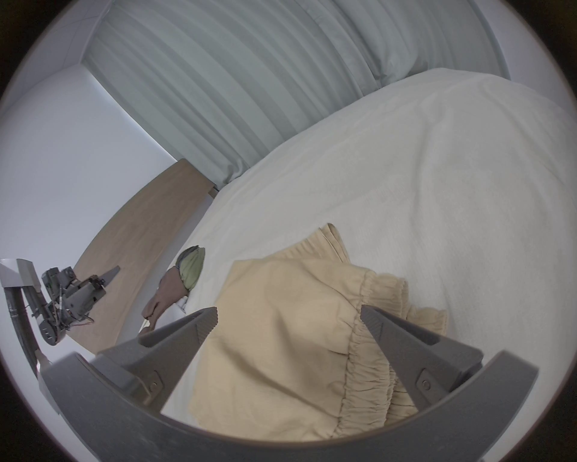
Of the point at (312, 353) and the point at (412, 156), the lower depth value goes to the point at (312, 353).
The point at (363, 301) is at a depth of 0.101 m.
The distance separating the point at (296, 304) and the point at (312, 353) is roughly 0.045 m.
